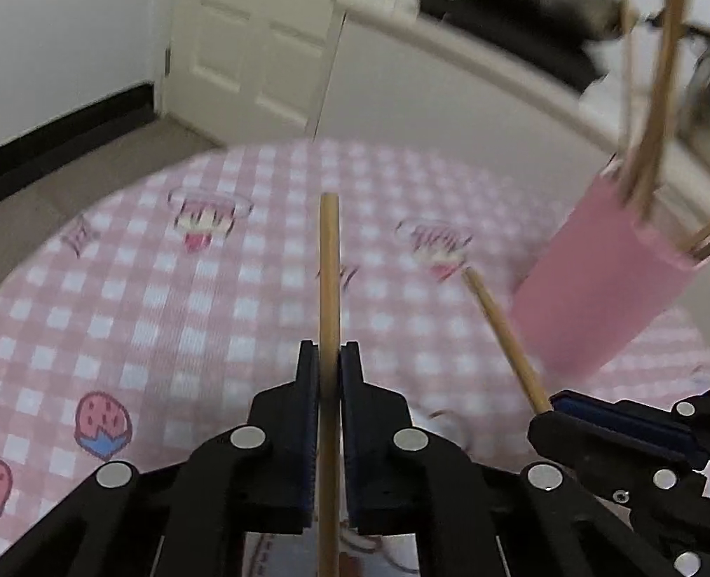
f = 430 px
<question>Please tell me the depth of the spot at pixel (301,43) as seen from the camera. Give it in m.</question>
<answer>Approximately 1.047 metres.</answer>
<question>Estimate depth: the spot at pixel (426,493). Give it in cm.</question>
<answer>Approximately 6.9 centimetres.</answer>
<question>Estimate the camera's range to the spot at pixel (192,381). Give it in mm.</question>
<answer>Approximately 182 millimetres.</answer>
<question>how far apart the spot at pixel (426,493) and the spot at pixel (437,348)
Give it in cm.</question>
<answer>Approximately 16.6 centimetres.</answer>
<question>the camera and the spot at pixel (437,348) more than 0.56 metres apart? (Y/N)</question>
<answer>N.</answer>
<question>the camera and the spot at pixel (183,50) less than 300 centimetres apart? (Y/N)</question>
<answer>Y.</answer>
